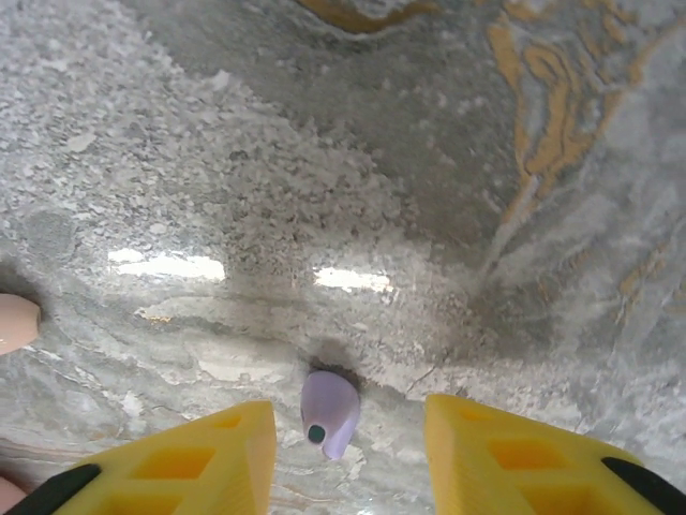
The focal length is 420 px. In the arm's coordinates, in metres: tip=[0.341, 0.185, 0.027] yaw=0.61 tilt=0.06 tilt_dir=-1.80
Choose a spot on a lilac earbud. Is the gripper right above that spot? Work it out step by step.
Lilac earbud: pixel (329, 411)
Where the gripper would land: (350, 392)
Offset right in the image ~ -0.005 m
Offset up in the image ~ -0.002 m
Image right, in the arm's axes = (cos(yaw), sin(yaw)) = (cos(0.61), sin(0.61)) = (0.820, 0.573)
Image up, in the arm's axes = (-sin(yaw), cos(yaw)) = (-0.573, 0.820)
Move = offset right * image right + offset up * image up = -0.005 * (0.820, 0.573) + (-0.002) * (-0.573, 0.820) = (-0.003, -0.005) m
Goal = tip + move = (0.341, 0.185) + (-0.003, -0.005) = (0.338, 0.180) m
Distance to move = sqrt((-0.003)**2 + (-0.005)**2) = 0.006 m
Lined up (within 0.02 m)? 0.006 < 0.02, so yes
